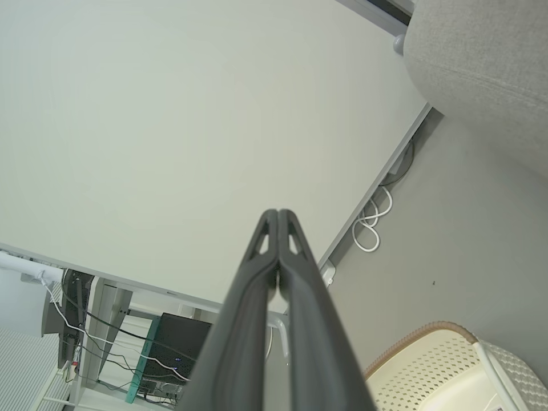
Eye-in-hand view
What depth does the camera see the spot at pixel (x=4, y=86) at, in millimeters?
approximately 606 mm

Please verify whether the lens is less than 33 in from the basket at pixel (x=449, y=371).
yes

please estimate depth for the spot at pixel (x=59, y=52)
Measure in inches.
approximately 23.0 in

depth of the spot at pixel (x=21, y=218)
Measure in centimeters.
approximately 78.9 cm

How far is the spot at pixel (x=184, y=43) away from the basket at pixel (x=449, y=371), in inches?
approximately 31.9 in

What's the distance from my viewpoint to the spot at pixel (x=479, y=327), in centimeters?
approximately 47.7 cm

